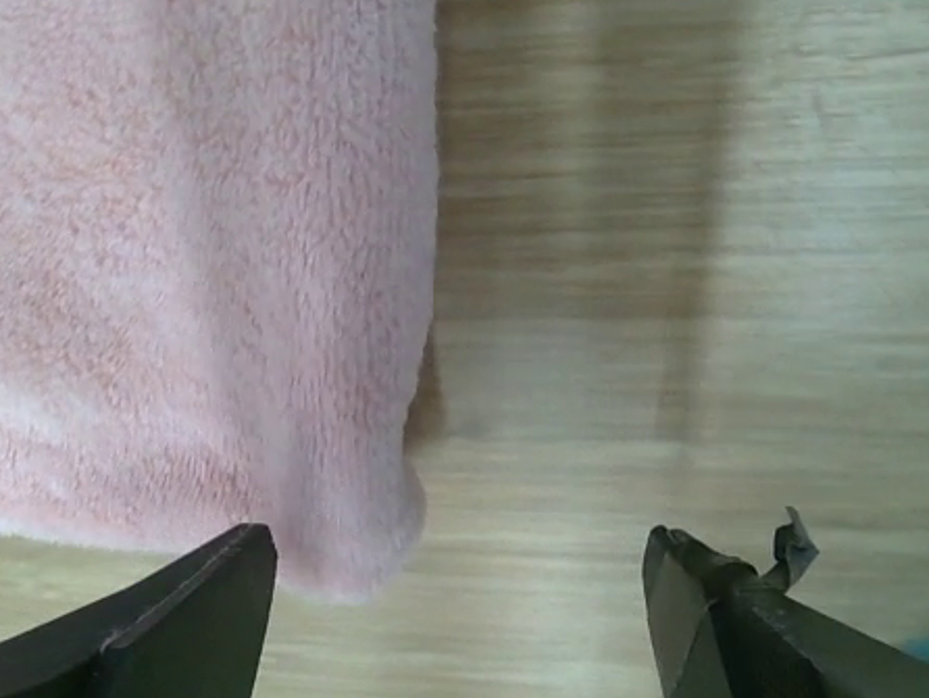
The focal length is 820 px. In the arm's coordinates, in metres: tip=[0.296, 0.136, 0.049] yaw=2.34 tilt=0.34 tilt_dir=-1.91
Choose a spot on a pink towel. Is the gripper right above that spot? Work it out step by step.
Pink towel: at (117, 186)
Where the gripper would land: (481, 447)
Gap right in the image: about -0.055 m
Gap up in the image: about 0.061 m
Image right, in the arm's axes = (cos(yaw), sin(yaw)) = (cos(2.34), sin(2.34)) = (-0.696, 0.718)
Image up, in the arm's axes = (-sin(yaw), cos(yaw)) = (-0.718, -0.696)
Move = gap right * image right + gap up * image up = -0.055 * (-0.696, 0.718) + 0.061 * (-0.718, -0.696) = (-0.006, -0.082) m
Target = tip + move = (0.296, 0.136) + (-0.006, -0.082) = (0.290, 0.054) m
Length of the move = sqrt((-0.006)^2 + (-0.082)^2) = 0.082 m
Lined up (within 0.02 m)? 0.082 >= 0.02, so no
